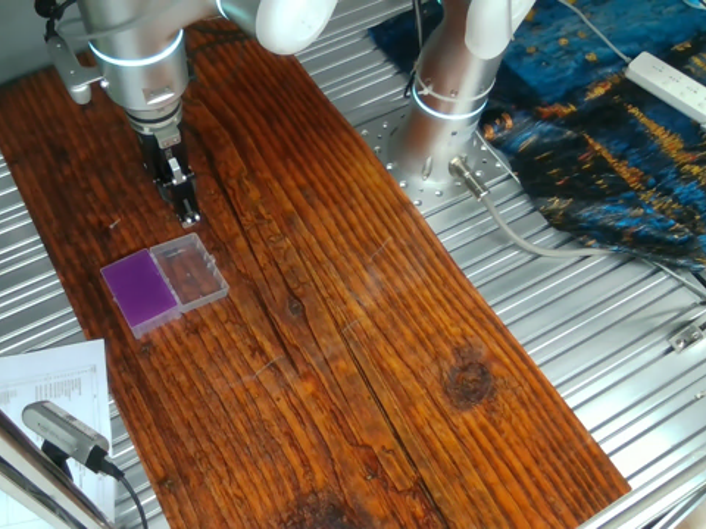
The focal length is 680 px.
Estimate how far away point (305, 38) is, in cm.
67.9
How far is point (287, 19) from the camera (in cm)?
64.2
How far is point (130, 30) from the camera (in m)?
0.67
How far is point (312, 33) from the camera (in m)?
0.68
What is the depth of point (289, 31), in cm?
65.4
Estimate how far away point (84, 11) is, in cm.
66.0
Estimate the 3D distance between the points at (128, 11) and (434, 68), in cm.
55.1
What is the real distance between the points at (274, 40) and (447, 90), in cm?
48.2
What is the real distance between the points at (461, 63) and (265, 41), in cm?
45.0
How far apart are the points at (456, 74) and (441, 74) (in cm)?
2.4
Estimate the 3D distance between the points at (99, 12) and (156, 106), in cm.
13.5
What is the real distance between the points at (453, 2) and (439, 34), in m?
0.08
